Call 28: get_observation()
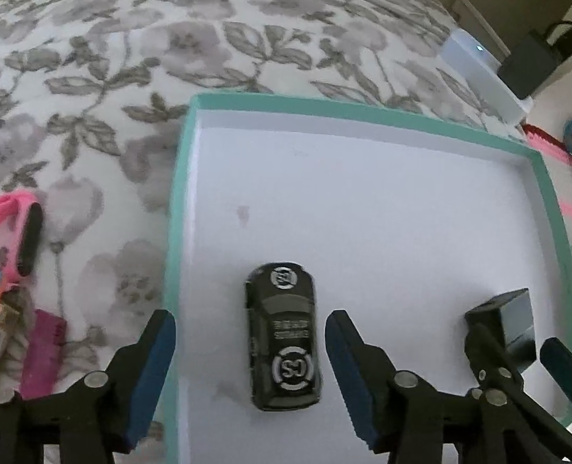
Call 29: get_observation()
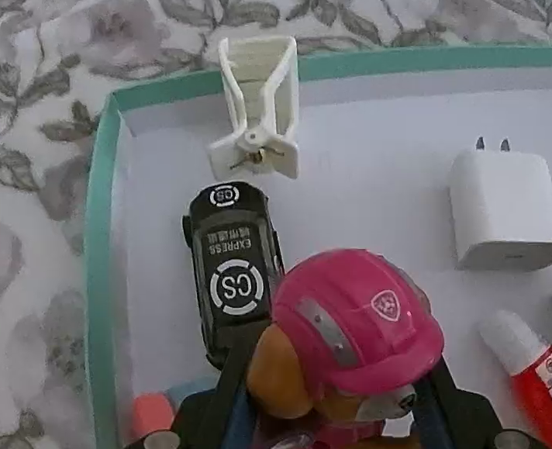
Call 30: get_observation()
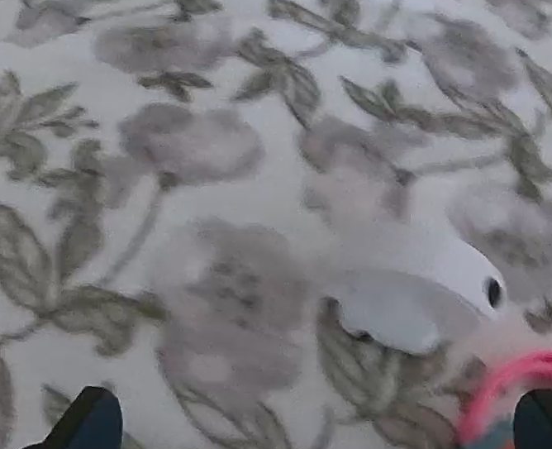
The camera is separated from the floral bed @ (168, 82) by 249 mm.
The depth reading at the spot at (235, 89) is 248 mm.
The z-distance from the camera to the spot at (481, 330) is 191 mm.
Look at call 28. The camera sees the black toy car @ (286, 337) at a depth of 136 mm.
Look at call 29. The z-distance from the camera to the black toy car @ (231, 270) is 159 mm.
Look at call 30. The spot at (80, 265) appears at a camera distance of 200 mm.
